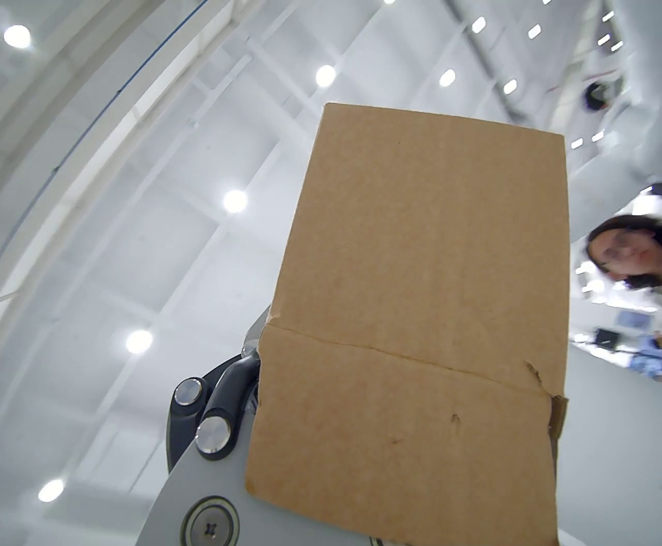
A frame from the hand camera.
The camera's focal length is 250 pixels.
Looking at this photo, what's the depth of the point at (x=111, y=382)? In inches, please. Close to 134.2 in.
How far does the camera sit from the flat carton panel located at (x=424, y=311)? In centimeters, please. Roughly 5.4 cm from the viewpoint.
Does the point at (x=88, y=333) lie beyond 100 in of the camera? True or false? true
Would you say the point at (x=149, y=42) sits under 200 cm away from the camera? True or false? false
